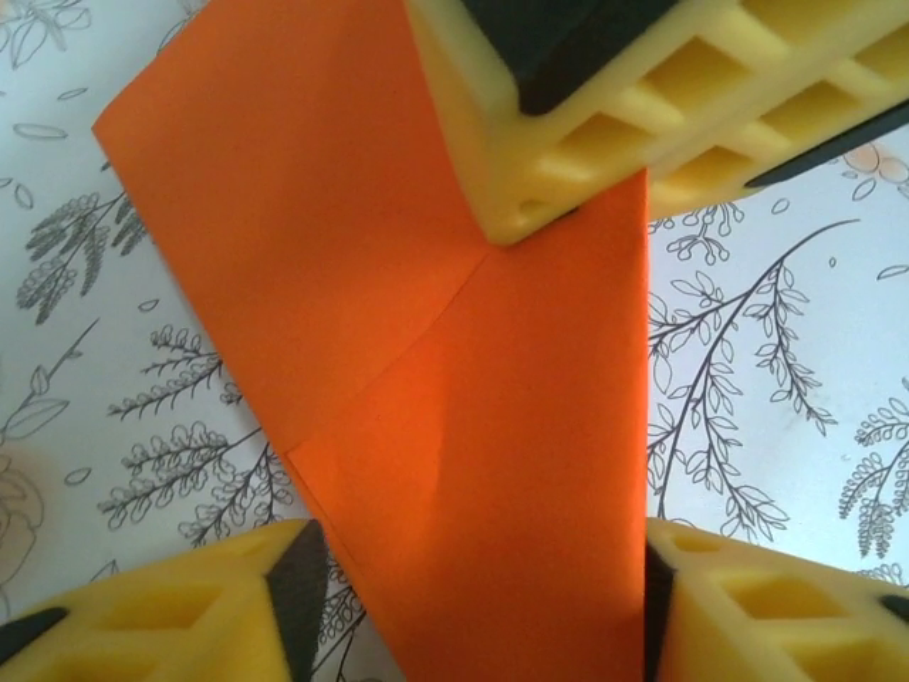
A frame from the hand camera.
Which is in closer range of the fingertips, the sheet located at x=777, y=297 or the orange paper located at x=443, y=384? -> That would be the orange paper.
